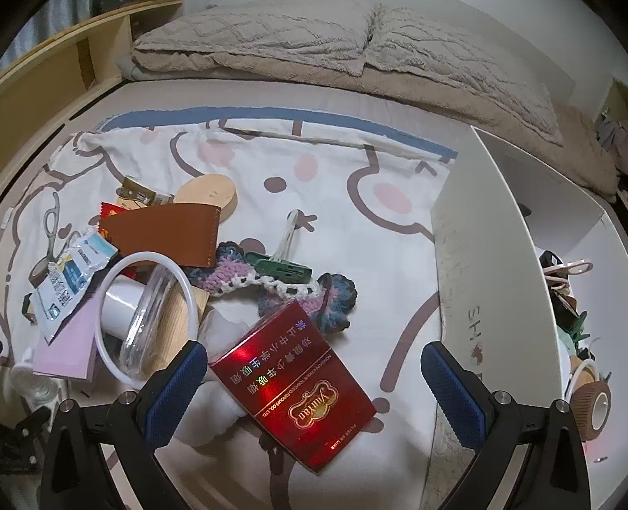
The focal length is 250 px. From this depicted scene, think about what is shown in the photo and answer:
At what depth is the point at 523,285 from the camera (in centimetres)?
9.3

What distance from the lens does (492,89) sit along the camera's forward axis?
17.05 inches

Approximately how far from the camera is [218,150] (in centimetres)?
26.3

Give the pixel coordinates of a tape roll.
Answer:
[592, 406]

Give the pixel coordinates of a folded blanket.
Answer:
(354, 41)

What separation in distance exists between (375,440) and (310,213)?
18.5cm

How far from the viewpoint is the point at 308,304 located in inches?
6.59

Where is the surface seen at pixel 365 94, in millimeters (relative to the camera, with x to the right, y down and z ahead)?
(110, -351, 467)

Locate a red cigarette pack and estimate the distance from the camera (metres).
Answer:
(293, 382), 0.126 metres

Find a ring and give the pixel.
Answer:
(190,301)

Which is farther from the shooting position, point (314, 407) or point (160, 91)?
point (160, 91)

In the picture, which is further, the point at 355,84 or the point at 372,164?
the point at 355,84

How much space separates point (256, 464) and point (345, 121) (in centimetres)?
40.9

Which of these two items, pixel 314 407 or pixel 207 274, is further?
pixel 207 274

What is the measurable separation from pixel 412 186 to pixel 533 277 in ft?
0.634

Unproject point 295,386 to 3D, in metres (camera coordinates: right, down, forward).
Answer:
(-0.010, 0.071, 0.126)

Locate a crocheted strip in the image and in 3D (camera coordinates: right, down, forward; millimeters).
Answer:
[271,284], at (-28, 20, 169)

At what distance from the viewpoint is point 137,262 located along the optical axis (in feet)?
0.462

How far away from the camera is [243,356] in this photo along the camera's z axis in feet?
0.394

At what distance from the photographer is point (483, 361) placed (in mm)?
111

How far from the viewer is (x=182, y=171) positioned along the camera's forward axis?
9.71 inches

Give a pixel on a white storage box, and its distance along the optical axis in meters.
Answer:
(497, 284), 0.116 meters

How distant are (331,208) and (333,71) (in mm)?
436
